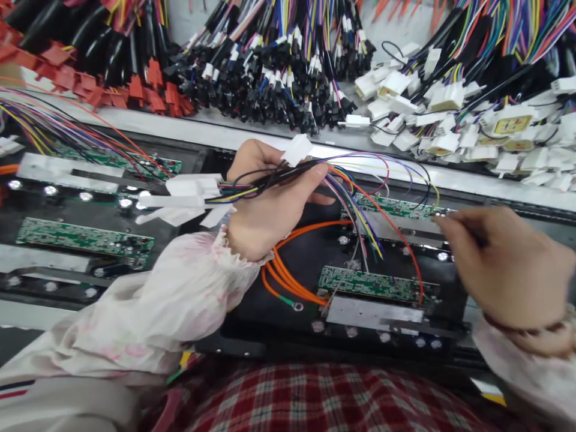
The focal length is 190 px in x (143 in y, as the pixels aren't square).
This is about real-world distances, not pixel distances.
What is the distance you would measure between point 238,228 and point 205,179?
0.051 metres

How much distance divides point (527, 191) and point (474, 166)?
0.083 metres

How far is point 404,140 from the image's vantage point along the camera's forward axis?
0.782 ft

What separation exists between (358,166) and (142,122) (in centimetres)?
29.6

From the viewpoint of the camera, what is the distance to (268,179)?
0.453 feet

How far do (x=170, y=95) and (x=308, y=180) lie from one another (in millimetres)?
253

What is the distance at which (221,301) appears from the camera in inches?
5.96

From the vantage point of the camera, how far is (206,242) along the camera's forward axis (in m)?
0.168

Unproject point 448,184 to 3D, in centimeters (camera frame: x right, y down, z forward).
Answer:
(21.9, -5.8, 22.5)

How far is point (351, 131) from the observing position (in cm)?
27.5

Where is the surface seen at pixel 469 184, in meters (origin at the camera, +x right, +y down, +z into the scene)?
(0.248, -0.057, 0.220)

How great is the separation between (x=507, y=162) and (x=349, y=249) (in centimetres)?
24.0

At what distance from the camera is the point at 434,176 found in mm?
229

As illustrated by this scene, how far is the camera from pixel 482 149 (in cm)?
19.2

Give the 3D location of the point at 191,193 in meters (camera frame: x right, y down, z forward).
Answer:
(-0.056, -0.018, 0.123)

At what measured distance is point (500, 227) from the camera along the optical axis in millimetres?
115

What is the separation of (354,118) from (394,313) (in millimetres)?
318

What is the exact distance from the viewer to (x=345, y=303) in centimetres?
21.1
